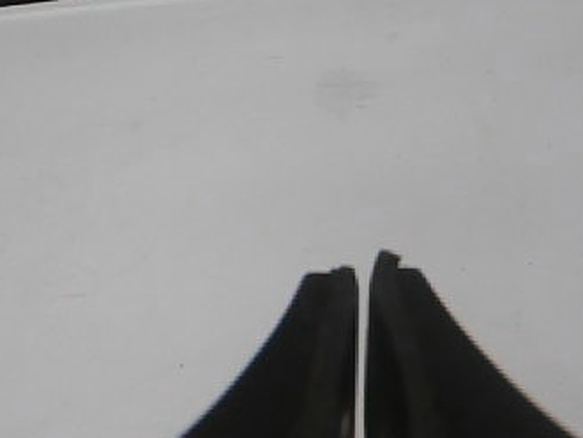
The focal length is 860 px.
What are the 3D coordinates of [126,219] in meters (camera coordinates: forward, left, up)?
(0.504, 0.093, 0.000)

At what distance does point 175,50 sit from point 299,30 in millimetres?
85

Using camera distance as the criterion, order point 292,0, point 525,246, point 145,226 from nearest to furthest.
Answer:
point 525,246 → point 145,226 → point 292,0

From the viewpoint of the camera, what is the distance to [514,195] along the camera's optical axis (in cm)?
47.8

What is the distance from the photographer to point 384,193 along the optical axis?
492 millimetres

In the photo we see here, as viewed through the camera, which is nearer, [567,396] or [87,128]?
[567,396]

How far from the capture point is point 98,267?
1.593 feet

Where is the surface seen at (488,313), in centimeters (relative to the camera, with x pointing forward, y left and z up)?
(43.7, -9.9, -4.7)

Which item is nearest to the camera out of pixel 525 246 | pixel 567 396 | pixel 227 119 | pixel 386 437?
pixel 386 437

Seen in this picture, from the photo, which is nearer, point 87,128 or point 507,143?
point 507,143

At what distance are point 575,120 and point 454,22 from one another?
4.57 inches

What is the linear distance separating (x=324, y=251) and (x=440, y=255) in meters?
0.063

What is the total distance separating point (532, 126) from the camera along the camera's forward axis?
50.8 centimetres

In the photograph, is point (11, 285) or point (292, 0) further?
point (292, 0)

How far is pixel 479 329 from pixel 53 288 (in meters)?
0.225

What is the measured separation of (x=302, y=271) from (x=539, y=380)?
0.436ft

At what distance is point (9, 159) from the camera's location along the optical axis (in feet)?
1.786

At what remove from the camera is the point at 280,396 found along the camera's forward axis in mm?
88

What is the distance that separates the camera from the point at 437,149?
0.506 metres

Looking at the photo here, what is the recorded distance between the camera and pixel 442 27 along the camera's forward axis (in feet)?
1.868

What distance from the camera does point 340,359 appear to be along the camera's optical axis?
10.0 centimetres

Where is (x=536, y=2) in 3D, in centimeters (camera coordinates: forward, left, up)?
(57.2, -16.7, 14.7)

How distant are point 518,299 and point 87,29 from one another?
35.7 cm
